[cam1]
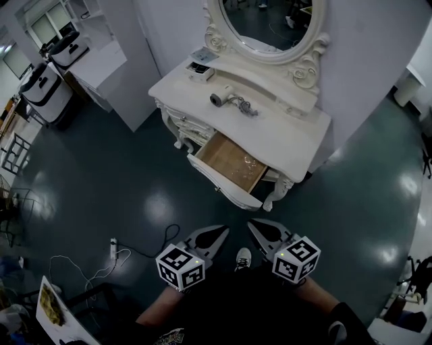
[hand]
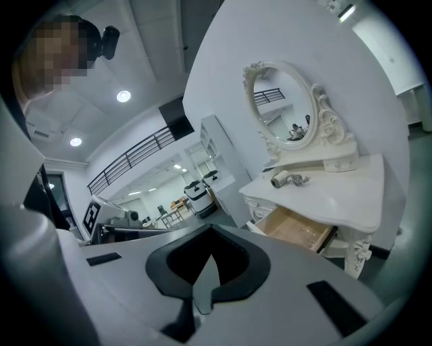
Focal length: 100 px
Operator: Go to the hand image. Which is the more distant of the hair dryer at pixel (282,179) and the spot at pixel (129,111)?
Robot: spot at pixel (129,111)
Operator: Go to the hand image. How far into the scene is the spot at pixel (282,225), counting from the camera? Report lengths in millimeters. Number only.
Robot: 457
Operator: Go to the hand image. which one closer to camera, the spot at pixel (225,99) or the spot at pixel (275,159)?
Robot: spot at pixel (275,159)
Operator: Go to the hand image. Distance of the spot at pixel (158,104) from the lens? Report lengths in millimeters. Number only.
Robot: 3644
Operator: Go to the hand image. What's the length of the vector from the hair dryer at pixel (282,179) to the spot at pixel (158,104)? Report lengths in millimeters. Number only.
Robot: 5238
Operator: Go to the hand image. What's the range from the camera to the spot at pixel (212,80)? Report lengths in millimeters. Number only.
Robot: 1100
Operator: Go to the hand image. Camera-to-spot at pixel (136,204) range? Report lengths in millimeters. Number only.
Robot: 4831
